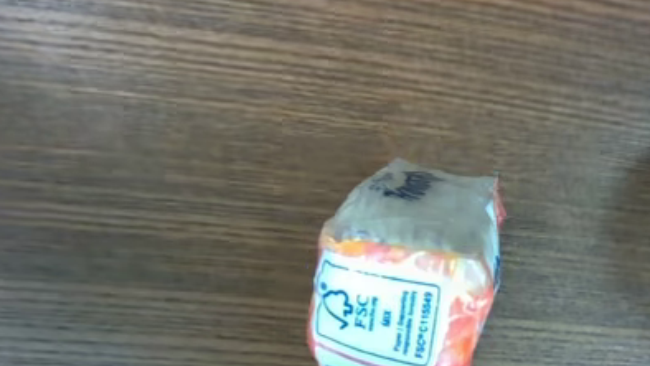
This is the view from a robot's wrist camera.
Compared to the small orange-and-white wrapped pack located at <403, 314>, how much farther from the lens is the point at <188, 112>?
About 61 millimeters further away.

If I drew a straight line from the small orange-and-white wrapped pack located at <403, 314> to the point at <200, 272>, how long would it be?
approx 78 millimeters

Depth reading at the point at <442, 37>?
I'd estimate 133 millimeters.

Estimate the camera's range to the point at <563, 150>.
137 millimeters, roughly.

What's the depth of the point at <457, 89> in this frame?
That's 135 millimeters.

